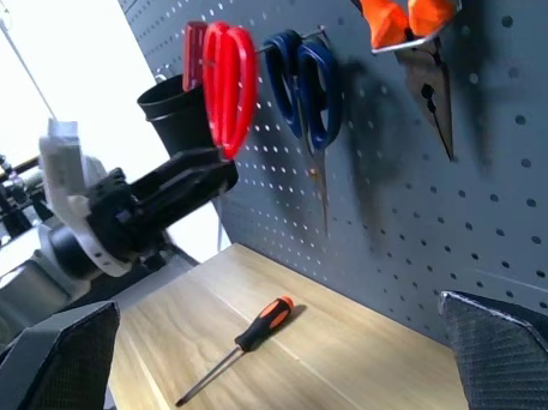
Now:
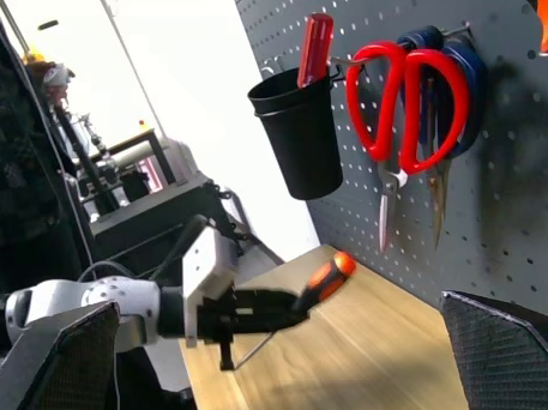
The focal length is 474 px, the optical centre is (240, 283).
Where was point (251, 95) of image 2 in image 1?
[140, 100]
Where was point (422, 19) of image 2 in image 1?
[283, 24]
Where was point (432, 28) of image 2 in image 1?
[291, 31]
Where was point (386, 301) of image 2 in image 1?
[293, 290]
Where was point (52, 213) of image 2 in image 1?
out of view
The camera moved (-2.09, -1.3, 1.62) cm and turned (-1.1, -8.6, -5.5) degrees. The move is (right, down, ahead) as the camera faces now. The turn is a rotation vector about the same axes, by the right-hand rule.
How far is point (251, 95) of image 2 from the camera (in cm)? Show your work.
Match in image 1: (140, 100)
Lens distortion: small
With the camera's turn undone = (140, 100) rotated by (1.1, 8.6, 5.5) degrees = (230, 87)
Shift in x = 230 − 251 = -21 px
Pixels from centre = 230 − 240 = -10 px
Depth = (focal length × move right − pixels from centre × move ahead) ÷ shift = (474 × (-2.09) − (-10) × 1.62) ÷ (-21) = (-990.66 − (-16.2)) ÷ (-21) = -974.46 ÷ (-21) = 46.4 cm
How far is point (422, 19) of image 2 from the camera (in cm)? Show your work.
Match in image 1: (283, 24)
Lens distortion: small
With the camera's turn undone = (283, 24) rotated by (1.1, 8.6, 5.5) degrees = (384, 13)
Shift in x = 384 − 422 = -38 px
Pixels from centre = 384 − 240 = 144 px
Depth = (focal length × move right − pixels from centre × move ahead) ÷ shift = (474 × (-2.09) − 144 × 1.62) ÷ (-38) = (-990.66 − 233.28) ÷ (-38) = -1223.94 ÷ (-38) = 32.2 cm
